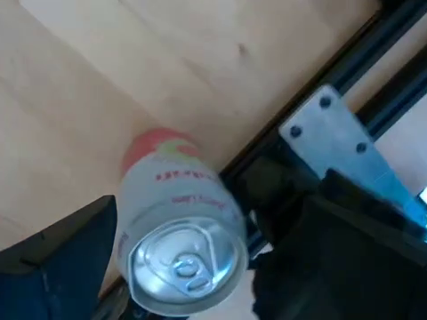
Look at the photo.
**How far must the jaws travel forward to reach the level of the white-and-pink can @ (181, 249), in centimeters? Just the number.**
2.4

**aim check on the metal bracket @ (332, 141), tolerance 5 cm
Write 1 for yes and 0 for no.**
0

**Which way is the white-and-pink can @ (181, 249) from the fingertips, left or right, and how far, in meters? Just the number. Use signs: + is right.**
-0.014

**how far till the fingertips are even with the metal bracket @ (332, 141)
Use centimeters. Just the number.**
11.5

